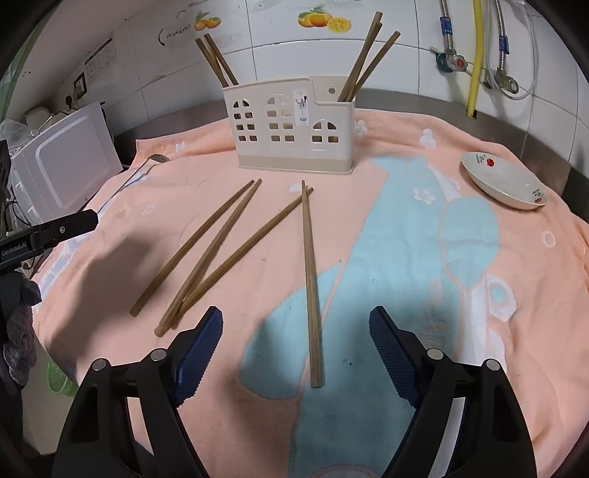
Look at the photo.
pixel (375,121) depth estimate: 36 cm
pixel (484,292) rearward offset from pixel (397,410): 4 cm
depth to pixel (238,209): 26 cm
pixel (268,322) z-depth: 16 cm
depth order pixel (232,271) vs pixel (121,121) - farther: pixel (121,121)
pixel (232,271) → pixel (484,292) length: 23 cm
